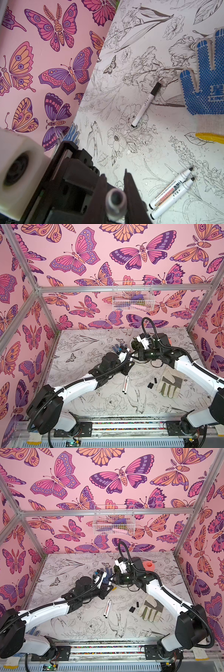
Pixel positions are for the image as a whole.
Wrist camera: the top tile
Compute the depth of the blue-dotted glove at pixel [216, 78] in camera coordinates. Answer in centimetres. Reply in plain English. I'd estimate 24.7 cm.
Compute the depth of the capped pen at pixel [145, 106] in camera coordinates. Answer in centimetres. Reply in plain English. I'd estimate 34.9 cm.
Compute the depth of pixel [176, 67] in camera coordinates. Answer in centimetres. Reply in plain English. I'd estimate 31.7 cm.
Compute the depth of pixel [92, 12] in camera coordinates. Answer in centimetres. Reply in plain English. I'd estimate 61.0 cm.
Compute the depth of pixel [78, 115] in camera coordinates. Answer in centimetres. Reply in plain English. I'd estimate 64.7 cm.
